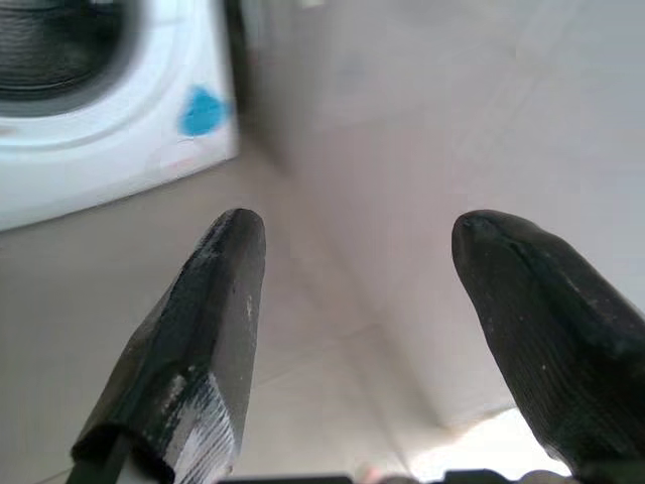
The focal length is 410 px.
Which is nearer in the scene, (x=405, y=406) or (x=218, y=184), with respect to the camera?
(x=405, y=406)

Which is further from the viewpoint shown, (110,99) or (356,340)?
(356,340)

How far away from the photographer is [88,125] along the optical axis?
27.01 inches

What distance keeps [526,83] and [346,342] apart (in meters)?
0.596

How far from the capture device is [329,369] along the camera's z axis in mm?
776

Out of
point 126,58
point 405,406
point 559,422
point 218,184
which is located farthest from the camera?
point 218,184

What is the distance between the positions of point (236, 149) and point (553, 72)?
2.496 feet

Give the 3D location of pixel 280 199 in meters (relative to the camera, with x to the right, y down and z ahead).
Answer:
(-0.099, -0.083, 0.926)

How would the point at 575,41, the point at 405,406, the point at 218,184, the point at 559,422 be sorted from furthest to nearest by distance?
the point at 218,184 > the point at 405,406 > the point at 575,41 > the point at 559,422

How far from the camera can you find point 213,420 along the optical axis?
0.061 meters

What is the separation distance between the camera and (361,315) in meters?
0.833

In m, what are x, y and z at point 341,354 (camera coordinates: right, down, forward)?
(0.031, 0.228, 0.793)

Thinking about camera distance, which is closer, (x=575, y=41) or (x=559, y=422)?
(x=559, y=422)

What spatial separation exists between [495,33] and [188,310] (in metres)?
0.352

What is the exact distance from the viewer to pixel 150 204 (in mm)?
888

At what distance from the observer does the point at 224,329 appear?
0.062m

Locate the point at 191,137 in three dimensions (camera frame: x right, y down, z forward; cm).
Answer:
(-26.0, -19.2, 80.3)

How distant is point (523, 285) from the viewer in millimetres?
71

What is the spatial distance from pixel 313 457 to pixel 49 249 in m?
0.660

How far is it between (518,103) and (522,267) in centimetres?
31.1

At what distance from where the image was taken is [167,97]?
707mm

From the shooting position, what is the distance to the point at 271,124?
87.8cm

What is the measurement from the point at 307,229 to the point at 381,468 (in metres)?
0.474
